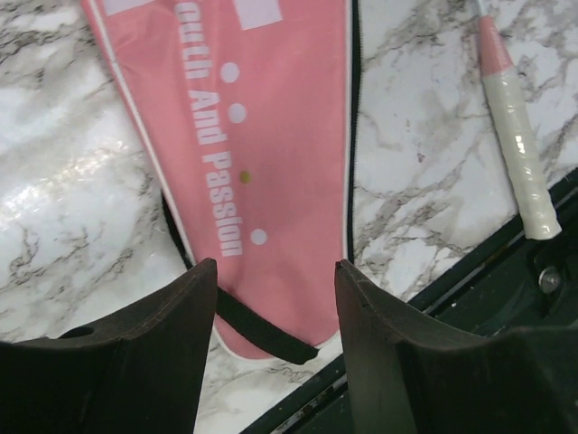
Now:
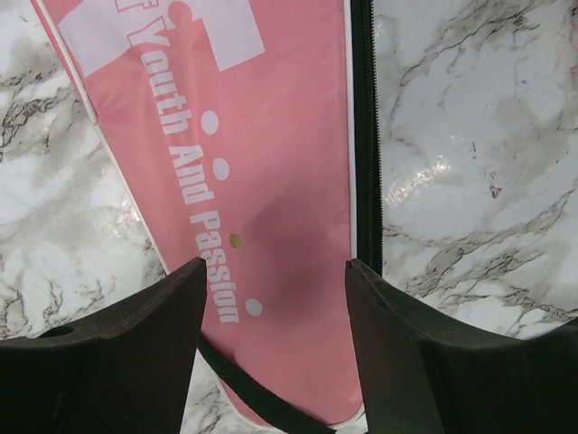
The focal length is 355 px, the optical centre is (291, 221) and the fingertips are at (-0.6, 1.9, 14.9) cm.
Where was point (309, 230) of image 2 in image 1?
[309, 172]
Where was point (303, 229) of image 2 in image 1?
[304, 169]
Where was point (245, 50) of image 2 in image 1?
[266, 16]
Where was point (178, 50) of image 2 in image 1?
[209, 6]
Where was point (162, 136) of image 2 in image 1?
[183, 80]
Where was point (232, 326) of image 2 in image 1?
[234, 259]
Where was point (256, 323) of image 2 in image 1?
[258, 253]
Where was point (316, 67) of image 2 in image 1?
[322, 38]
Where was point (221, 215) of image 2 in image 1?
[232, 155]
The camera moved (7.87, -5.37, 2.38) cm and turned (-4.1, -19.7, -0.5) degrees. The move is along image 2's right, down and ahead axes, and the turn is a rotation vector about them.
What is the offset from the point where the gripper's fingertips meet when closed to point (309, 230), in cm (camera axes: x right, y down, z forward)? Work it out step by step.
Same point in image 1: (309, 172)
Lens distortion: small
Without the rotation = (309, 172) rotated by (4.1, 19.7, 0.5) degrees = (441, 141)
Shift in x = 441 - 309 = 132 px
Pixels from centre = 441 - 291 = 150 px
Depth = (focal length * move right - pixels from centre * move ahead) / shift = (355 * 7.87 - 150 * 2.38) / 132 = (2793.85 - 357) / 132 = 2436.85 / 132 = 18.5 cm
Right of the camera = (x - centre x) * depth / focal length = (309 - 291) * 18.5 / 355 = 0.9 cm
Down from the camera = (y - centre y) * depth / focal length = (230 - 221) * 18.5 / 355 = 0.5 cm
From the fingertips = (right, down, depth) - fingertips = (0.9, 0.5, 18.5) - (-0.6, 1.9, 14.9) = (1.5, -1.4, 3.6) cm
Would the fingertips close on that exact spot? no
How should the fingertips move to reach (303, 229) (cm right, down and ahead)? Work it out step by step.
Same point in image 1: (304, 169)
Lens distortion: small
Without the rotation = (304, 169) rotated by (4.1, 19.7, 0.5) degrees = (435, 138)
Shift in x = 435 - 303 = 132 px
Pixels from centre = 435 - 291 = 144 px
Depth = (focal length * move right - pixels from centre * move ahead) / shift = (355 * 7.87 - 144 * 2.38) / 132 = (2793.85 - 342.72) / 132 = 2451.13 / 132 = 18.6 cm
Right of the camera = (x - centre x) * depth / focal length = (303 - 291) * 18.6 / 355 = 0.6 cm
Down from the camera = (y - centre y) * depth / focal length = (229 - 221) * 18.6 / 355 = 0.4 cm
From the fingertips = (right, down, depth) - fingertips = (0.6, 0.4, 18.6) - (-0.6, 1.9, 14.9) = (1.2, -1.5, 3.7) cm
Would the fingertips close on that exact spot? no
